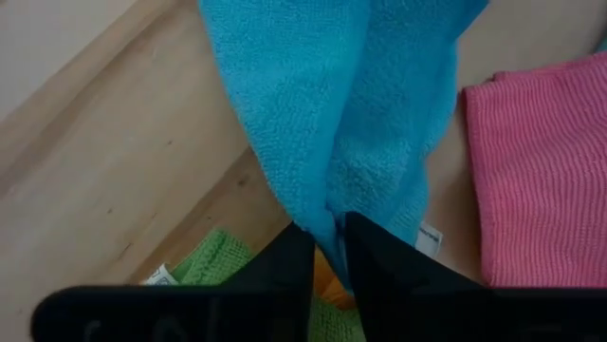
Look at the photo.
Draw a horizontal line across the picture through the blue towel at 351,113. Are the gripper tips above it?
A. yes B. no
B. no
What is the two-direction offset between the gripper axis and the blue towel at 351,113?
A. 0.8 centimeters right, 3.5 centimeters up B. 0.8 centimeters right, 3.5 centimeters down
A. 0.8 centimeters right, 3.5 centimeters up
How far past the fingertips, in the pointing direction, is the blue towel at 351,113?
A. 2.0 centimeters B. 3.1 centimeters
B. 3.1 centimeters
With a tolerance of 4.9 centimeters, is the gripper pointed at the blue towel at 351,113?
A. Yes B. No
A. Yes
